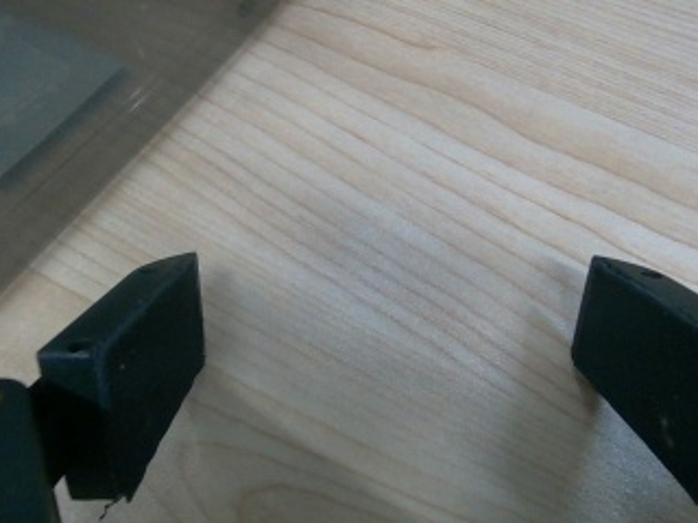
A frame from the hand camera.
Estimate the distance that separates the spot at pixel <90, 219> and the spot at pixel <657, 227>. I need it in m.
0.140 m.
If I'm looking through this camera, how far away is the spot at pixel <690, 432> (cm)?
6.6 cm.
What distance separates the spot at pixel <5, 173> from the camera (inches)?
4.8 in.
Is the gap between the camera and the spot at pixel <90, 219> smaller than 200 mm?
Yes.
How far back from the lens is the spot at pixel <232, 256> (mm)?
112 mm.
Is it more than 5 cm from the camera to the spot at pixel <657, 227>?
Yes.
